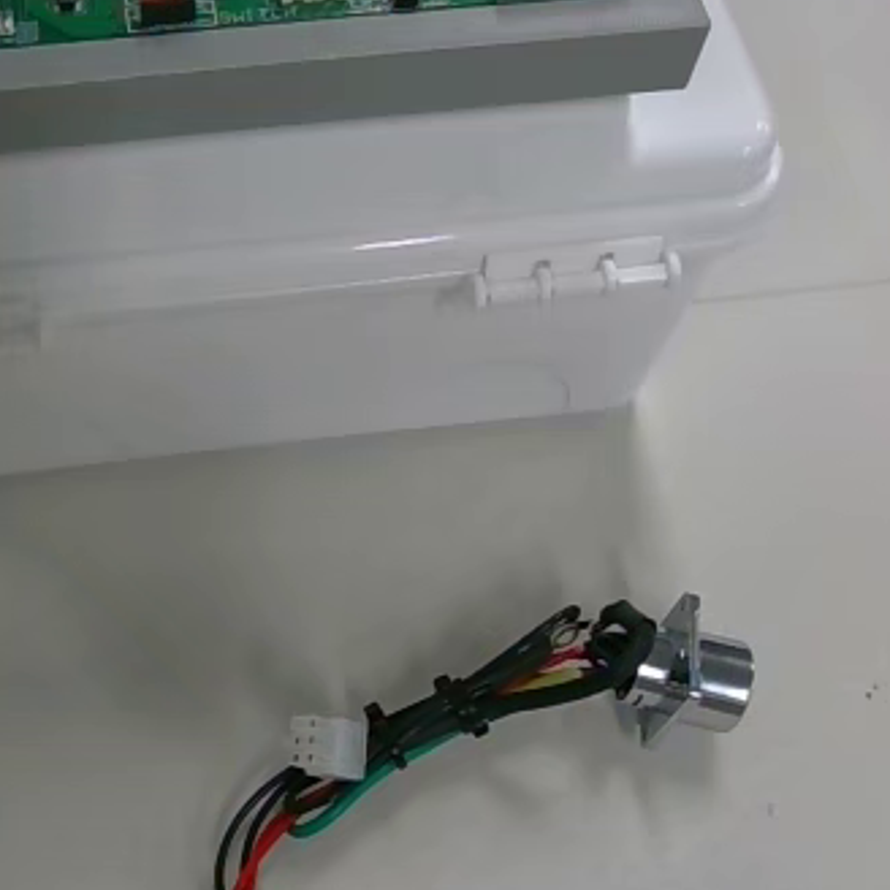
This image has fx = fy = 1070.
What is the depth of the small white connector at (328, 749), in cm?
25.5
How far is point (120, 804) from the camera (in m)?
0.29
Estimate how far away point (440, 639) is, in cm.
31.3
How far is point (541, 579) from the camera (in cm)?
32.2
